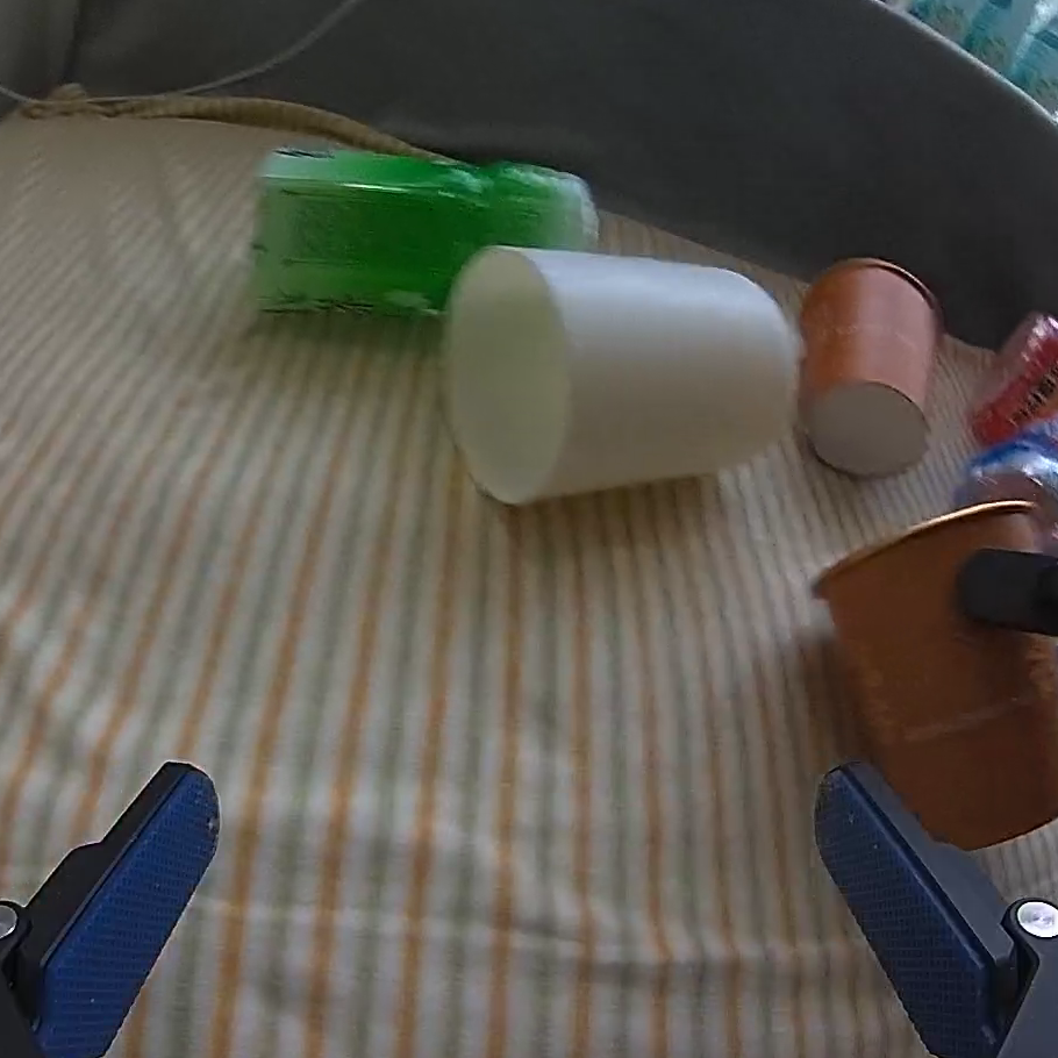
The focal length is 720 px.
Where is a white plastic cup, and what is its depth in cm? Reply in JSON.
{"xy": [592, 373], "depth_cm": 17.1}
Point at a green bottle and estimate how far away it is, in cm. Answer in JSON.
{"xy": [354, 226], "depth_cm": 21.5}
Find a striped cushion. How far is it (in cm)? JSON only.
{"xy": [23, 520], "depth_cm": 16.3}
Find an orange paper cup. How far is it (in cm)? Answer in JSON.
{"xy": [960, 709], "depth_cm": 15.3}
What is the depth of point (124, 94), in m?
0.342
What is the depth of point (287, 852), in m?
0.137
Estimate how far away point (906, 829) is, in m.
0.081
